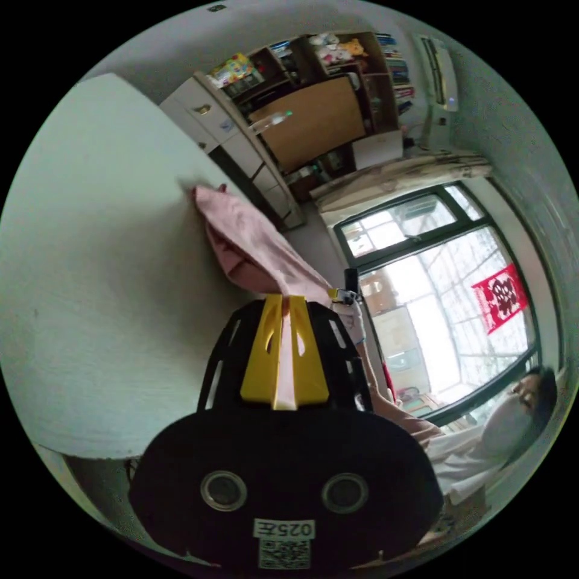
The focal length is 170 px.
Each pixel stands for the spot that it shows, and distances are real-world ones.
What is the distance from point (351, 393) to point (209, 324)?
6.73 inches

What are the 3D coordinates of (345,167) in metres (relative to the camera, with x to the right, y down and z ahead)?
(0.427, -1.010, 1.076)

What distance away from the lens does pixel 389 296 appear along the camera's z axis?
4.004ft

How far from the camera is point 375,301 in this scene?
1.259m

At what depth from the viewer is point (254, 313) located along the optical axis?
0.102 metres

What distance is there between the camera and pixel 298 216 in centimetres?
118.3

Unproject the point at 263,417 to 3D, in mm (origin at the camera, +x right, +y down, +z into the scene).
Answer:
(-10, 41, 47)

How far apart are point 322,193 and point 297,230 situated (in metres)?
0.349

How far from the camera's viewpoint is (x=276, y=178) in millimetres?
873

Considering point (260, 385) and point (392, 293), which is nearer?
point (260, 385)

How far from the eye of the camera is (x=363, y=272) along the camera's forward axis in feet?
4.255

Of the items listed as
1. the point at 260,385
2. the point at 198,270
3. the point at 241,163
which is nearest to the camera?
the point at 260,385

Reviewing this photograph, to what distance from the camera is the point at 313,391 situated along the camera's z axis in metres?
0.062

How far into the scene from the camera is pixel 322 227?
1.190 meters

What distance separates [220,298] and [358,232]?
58.31 inches

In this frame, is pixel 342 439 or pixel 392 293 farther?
pixel 392 293

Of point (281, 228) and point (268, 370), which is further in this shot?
point (281, 228)

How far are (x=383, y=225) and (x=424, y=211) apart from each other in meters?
0.482

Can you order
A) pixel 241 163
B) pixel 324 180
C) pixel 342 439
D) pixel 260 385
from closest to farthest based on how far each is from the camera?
pixel 342 439
pixel 260 385
pixel 241 163
pixel 324 180

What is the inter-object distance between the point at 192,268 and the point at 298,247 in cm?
112.7

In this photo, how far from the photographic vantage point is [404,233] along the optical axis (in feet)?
3.969

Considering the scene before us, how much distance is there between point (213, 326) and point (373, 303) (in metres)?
1.308

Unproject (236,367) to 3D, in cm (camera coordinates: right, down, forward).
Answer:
(-2.5, 3.2, 7.0)
